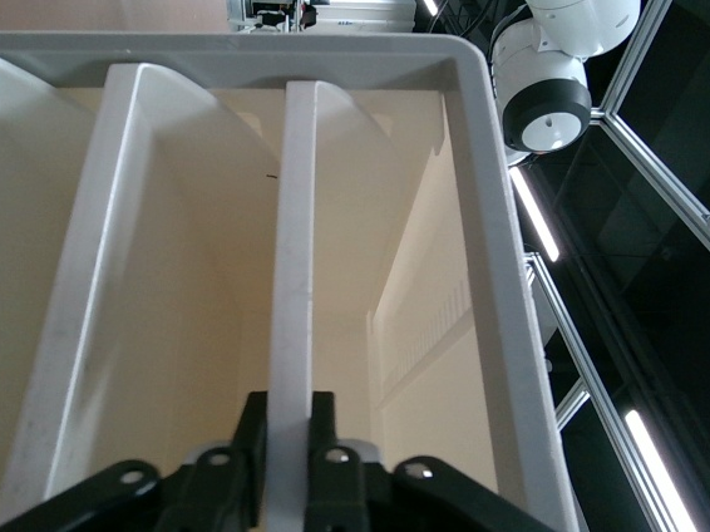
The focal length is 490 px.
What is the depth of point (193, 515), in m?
0.090
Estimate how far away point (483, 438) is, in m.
0.169
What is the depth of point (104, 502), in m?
0.101
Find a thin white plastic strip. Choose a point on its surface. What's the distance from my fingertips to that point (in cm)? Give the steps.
Where the fingertips would meet: pixel (290, 420), depth ≈ 16.4 cm
Thin white plastic strip: pixel (287, 399), depth ≈ 14.1 cm
Forward = object depth − fingertip depth = 14.1 − 16.4 = -2.3 cm
Right of the fingertips ≈ 0.1 cm
Down from the fingertips ≈ -1.5 cm
Distance = √(forward² + right² + down²) = √((-2.3)² + 0.1² + (-1.5)²) = 2.7 cm
